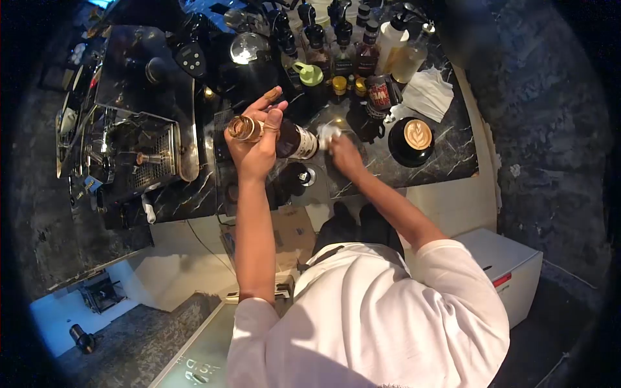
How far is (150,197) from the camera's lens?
28.86 inches

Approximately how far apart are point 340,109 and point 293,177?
0.897 feet

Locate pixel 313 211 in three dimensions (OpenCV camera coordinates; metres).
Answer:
(-0.016, 0.101, 1.458)

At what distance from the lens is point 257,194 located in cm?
30.2

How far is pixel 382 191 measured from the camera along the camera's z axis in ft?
1.528

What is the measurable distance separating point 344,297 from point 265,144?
0.272 meters

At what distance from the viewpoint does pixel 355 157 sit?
0.540 m

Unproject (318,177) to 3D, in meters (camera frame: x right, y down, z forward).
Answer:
(0.010, -0.062, 0.638)

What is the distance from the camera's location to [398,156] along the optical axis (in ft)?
1.960

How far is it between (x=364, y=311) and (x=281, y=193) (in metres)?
0.478

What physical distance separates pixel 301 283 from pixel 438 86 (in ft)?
2.613

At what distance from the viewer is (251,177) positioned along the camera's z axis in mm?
279

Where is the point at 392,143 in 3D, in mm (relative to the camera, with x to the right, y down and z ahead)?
(247, -174, 590)

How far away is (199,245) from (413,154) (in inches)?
77.09

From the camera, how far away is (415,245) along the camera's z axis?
0.362m

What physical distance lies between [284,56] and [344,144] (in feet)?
1.029

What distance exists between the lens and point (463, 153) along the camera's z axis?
0.566 m

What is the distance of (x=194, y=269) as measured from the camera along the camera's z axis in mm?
1841
